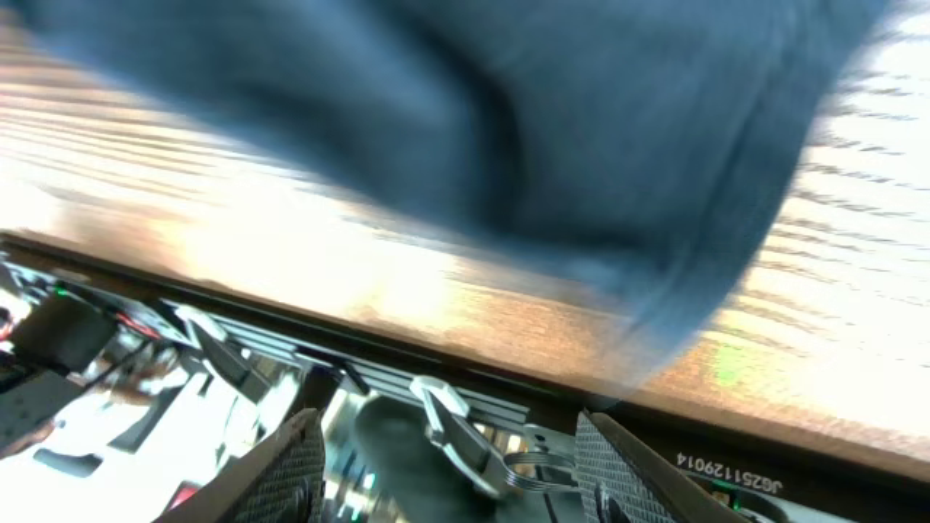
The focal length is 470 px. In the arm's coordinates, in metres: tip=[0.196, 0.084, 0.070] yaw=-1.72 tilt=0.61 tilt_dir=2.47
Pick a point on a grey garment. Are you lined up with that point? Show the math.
Grey garment: pixel (573, 128)
Where the gripper would land, going straight down: (555, 162)
Offset right in the picture ≈ 0.003 m
Offset up in the picture ≈ 0.014 m
Picture right, in the arm's axes = (cos(yaw), sin(yaw)) = (cos(-1.72), sin(-1.72)) = (-0.149, -0.989)
Picture up, in the arm's axes = (-sin(yaw), cos(yaw)) = (0.989, -0.149)
Move = offset right · picture right + offset up · picture up = 0.003 · (-0.149, -0.989) + 0.014 · (0.989, -0.149) = (0.013, -0.005) m
New position = tip + move = (0.196, 0.084) + (0.013, -0.005) = (0.209, 0.079) m
Length of the move = √(0.013² + (-0.005)²) = 0.014 m
Lined up (within 0.02 m)? 0.014 < 0.02, so yes
